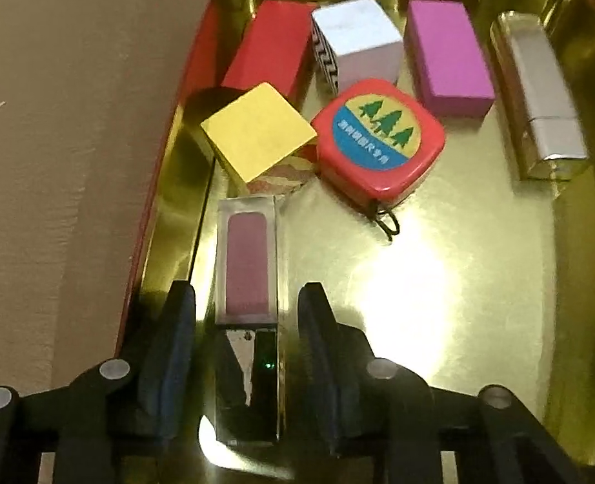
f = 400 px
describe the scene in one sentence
A black two-finger gripper reaches into a shiny gold-lined box holding colored blocks, a tape measure and a couple of cosmetic tubes.
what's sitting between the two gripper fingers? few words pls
a clear-and-black lip-gloss tube
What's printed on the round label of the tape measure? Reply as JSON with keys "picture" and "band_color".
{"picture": "green trees", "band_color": "blue"}
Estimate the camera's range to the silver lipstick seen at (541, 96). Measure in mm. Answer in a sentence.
The depth of the silver lipstick seen at (541, 96) is 143 mm.
